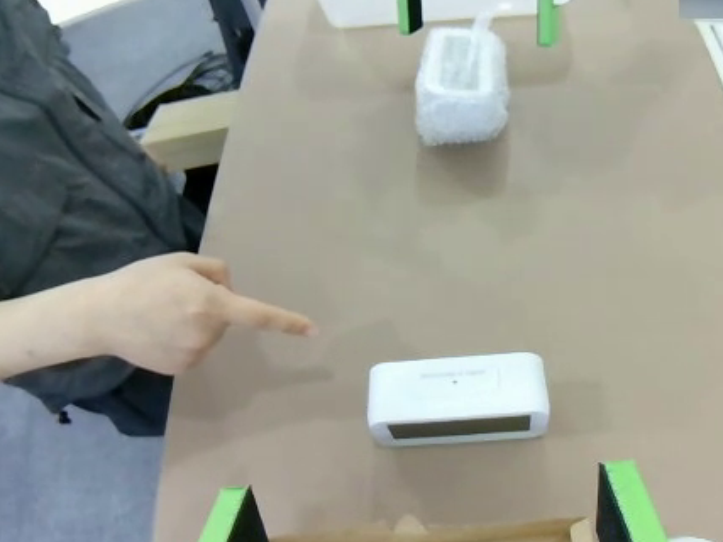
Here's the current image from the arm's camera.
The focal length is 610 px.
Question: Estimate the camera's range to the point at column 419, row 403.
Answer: roughly 436 mm

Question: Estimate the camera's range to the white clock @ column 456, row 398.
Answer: roughly 433 mm

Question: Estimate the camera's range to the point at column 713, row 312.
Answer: roughly 495 mm

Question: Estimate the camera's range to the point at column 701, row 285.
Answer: roughly 510 mm

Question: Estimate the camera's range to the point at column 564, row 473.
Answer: roughly 456 mm

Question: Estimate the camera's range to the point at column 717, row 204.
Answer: roughly 549 mm

